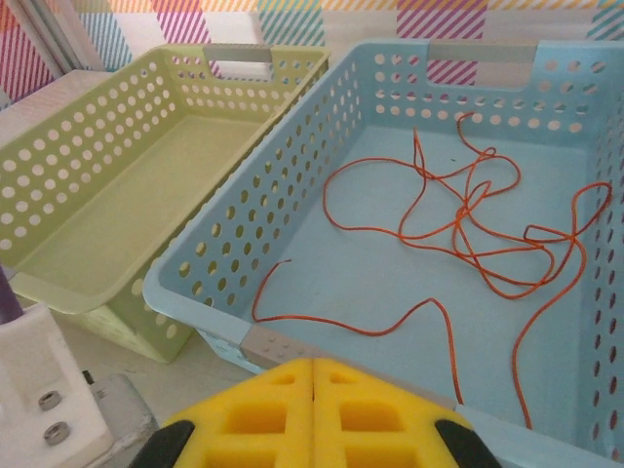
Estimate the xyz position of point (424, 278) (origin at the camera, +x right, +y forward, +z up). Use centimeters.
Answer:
(7.7, 25.2, -2.8)

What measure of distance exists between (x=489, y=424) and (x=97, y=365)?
0.23 meters

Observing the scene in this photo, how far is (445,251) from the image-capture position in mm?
260

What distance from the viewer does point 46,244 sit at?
33.8cm

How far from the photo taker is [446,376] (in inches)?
8.16

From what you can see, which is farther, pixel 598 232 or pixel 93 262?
pixel 93 262

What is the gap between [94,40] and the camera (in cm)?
63.3

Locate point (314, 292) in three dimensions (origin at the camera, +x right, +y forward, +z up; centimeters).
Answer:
(0.5, 25.7, -3.9)

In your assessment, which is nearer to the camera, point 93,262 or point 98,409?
point 98,409

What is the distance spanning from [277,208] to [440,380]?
0.486 feet

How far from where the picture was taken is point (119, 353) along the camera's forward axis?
25.1cm

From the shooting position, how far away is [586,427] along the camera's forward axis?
17.2 centimetres

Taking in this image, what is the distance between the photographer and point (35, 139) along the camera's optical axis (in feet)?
1.05

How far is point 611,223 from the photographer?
21.0 cm

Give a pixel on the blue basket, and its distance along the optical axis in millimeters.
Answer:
(292, 195), 283 millimeters

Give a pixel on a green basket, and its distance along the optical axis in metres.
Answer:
[88, 161], 0.364 metres

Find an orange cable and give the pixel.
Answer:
(468, 229)

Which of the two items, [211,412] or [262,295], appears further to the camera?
[262,295]

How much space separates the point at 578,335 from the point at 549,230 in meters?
0.06

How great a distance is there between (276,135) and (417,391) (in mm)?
180
